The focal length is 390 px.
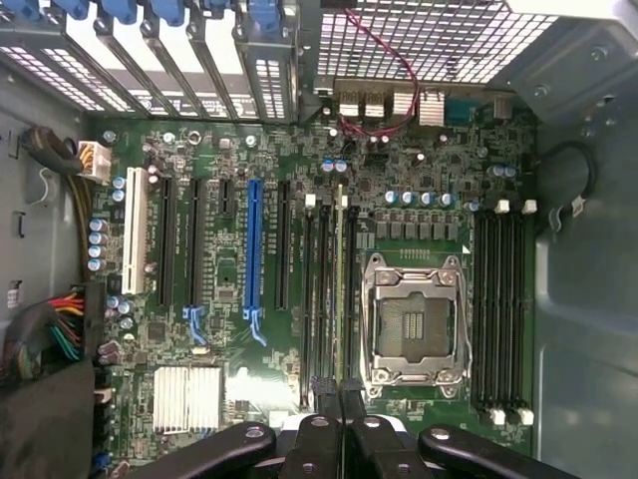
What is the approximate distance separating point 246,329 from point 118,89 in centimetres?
17.3

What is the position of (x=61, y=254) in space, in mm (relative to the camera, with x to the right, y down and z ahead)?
(-167, 7, 252)

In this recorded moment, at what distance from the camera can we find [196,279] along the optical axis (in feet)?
0.898

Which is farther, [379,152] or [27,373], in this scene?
[379,152]

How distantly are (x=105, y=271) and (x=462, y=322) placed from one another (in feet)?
0.837

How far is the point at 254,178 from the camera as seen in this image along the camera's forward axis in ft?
0.920

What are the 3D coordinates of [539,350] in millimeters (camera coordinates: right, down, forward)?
(160, 77, 281)

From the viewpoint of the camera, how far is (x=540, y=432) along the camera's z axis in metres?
0.277

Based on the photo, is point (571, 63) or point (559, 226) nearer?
point (571, 63)

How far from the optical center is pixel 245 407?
27.5 cm

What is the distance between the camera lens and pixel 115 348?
0.884ft

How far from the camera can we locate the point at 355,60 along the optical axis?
228 millimetres

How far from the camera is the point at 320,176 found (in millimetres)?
282

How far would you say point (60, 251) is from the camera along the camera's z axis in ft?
0.824

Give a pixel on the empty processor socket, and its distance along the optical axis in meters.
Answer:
(414, 319), 0.280 meters

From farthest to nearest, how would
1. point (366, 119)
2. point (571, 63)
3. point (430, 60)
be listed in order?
point (366, 119)
point (430, 60)
point (571, 63)

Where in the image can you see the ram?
[340, 280]

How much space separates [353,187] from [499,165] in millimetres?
108

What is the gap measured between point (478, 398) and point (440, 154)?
0.179 meters
